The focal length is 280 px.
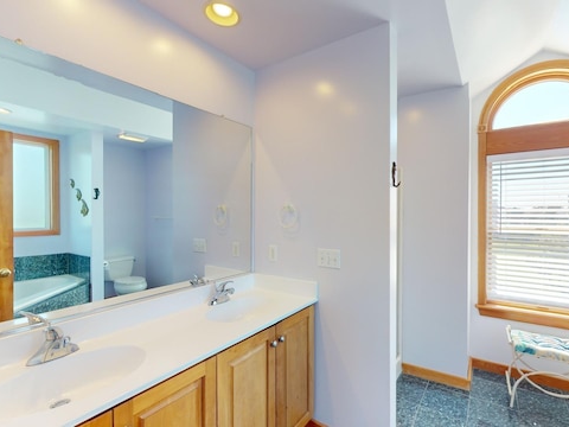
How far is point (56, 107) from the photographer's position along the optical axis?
4.46ft

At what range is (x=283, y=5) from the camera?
1418 millimetres

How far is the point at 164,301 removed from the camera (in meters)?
1.58

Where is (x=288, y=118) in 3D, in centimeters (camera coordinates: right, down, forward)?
(4, -63, 188)

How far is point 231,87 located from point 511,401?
9.85 feet

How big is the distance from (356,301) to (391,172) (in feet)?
2.51

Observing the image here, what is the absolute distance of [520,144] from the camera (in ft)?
7.21

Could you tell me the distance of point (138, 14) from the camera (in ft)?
4.92

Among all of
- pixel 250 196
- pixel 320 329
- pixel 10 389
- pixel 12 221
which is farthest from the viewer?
pixel 250 196

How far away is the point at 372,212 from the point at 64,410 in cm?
139

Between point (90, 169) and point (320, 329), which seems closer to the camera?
point (90, 169)

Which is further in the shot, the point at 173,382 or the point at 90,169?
the point at 90,169

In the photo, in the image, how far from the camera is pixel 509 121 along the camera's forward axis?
2312 millimetres

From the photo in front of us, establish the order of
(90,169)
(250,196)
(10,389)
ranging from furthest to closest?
1. (250,196)
2. (90,169)
3. (10,389)

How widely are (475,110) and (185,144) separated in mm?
2521

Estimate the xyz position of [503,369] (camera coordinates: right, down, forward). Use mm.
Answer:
(1937, 1379, 2255)

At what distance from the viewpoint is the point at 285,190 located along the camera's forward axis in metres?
1.90

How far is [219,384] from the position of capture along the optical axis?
4.00 ft

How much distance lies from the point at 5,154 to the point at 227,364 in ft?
3.92

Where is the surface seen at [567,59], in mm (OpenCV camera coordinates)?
(2343, -1273, 2044)

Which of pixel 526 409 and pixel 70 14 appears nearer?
pixel 70 14

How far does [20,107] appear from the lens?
1276mm

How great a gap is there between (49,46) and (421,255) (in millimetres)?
2586
